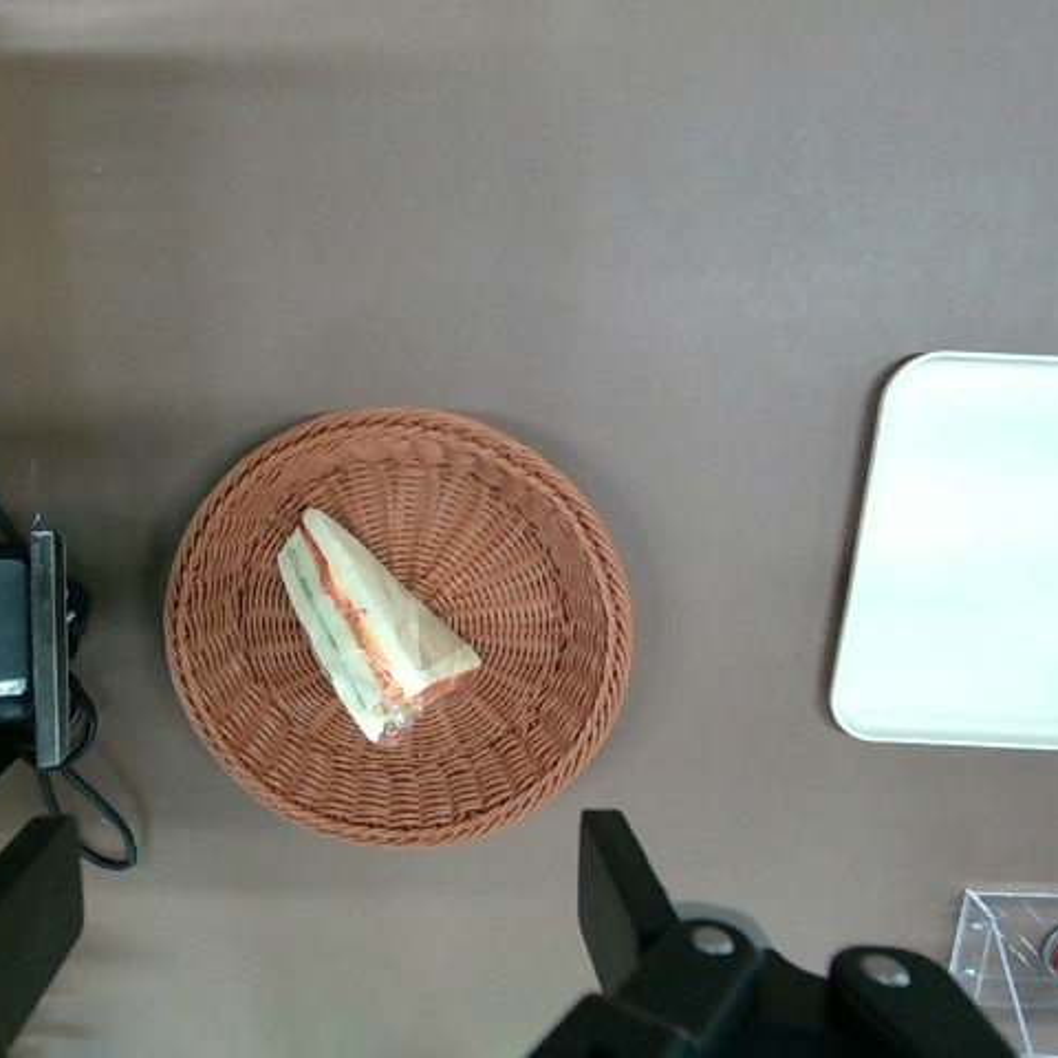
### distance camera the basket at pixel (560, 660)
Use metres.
Somewhere near 0.576 m.

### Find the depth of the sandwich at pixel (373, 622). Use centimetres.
Around 48.6 cm.

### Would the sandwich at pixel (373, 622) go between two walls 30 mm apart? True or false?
False

